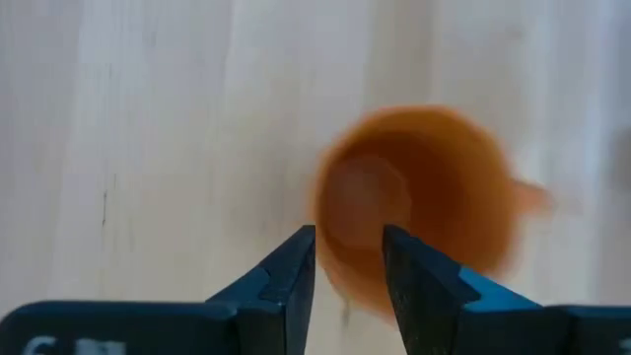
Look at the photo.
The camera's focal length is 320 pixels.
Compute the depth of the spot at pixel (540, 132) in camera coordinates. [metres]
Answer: Roughly 0.233 m.
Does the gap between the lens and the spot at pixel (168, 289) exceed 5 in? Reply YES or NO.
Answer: YES.
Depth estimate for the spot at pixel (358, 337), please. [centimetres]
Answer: Roughly 21.9 cm.
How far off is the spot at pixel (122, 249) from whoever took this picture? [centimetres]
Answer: Roughly 20.2 cm.
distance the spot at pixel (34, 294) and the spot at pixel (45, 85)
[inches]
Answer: Roughly 5.1 in.
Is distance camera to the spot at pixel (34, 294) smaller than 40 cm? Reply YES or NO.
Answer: YES.
